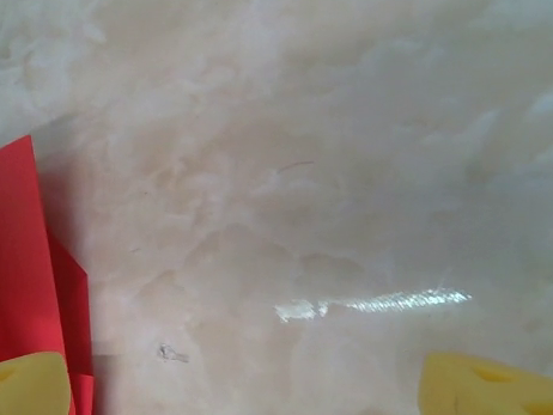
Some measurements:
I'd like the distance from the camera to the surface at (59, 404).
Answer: Approximately 8.8 centimeters.
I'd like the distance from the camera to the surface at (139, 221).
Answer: Approximately 19.0 centimeters.
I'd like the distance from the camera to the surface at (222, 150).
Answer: Approximately 17.8 centimeters.
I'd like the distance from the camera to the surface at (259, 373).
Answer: Approximately 16.1 centimeters.
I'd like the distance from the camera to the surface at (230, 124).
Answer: Approximately 17.8 centimeters.
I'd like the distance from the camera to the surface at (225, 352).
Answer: Approximately 16.7 centimeters.
